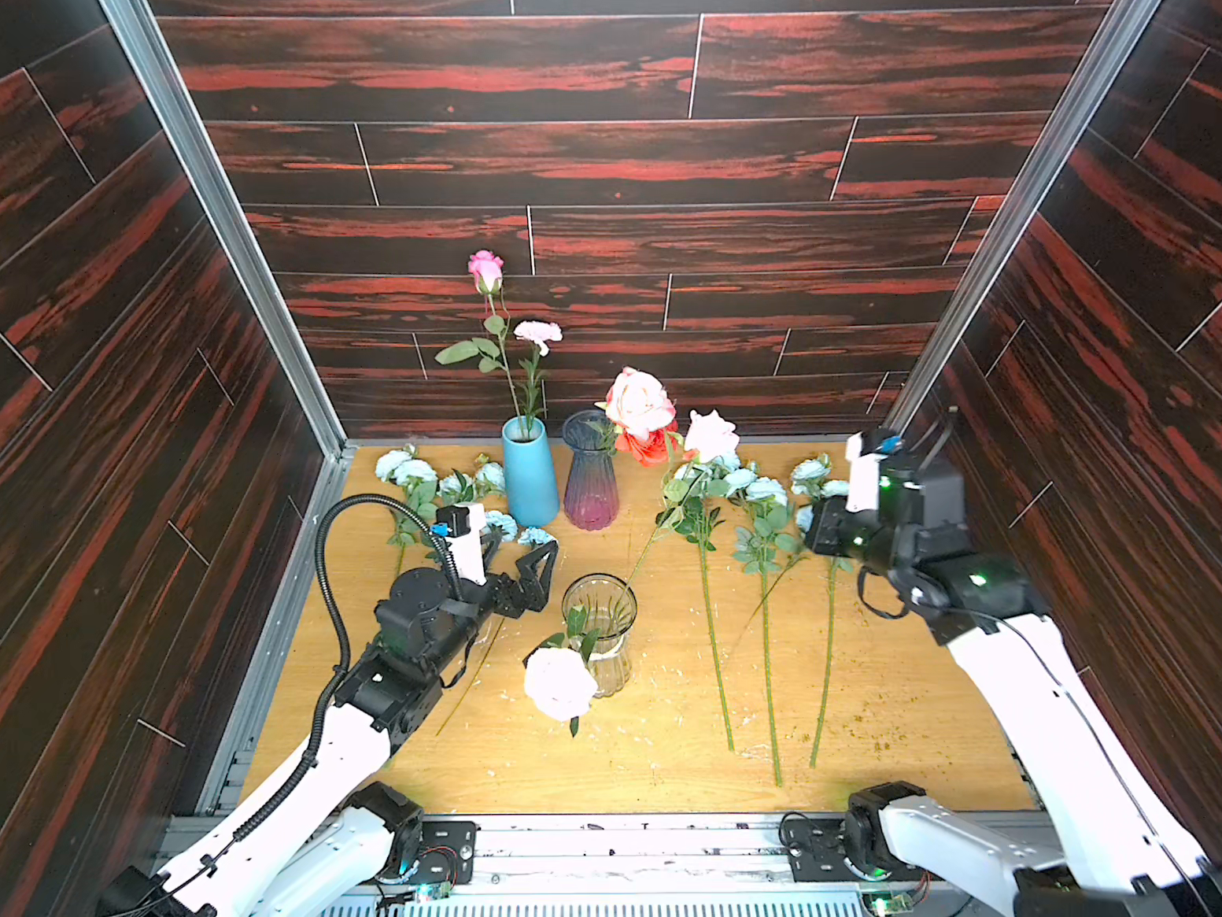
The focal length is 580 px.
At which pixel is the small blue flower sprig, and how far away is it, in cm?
(425, 490), 109.3 cm
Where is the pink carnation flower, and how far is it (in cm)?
(543, 332), 90.4 cm
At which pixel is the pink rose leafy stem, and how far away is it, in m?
(634, 399), 0.672 m
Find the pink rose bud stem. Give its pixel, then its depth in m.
(486, 267), 0.861 m
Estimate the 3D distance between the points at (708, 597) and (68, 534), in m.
0.867
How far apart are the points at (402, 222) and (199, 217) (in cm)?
28.9
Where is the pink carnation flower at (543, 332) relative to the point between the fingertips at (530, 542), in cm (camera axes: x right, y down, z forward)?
0.5, -31.6, 15.8
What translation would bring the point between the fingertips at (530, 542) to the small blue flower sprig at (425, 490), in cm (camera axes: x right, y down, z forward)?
-23.1, -7.1, 34.7
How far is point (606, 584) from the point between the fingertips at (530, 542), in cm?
12.1
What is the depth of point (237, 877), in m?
0.423
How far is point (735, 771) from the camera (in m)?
0.821
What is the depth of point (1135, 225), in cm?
69.6
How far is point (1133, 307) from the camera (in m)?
0.700
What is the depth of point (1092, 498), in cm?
75.3
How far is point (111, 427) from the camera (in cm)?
67.7
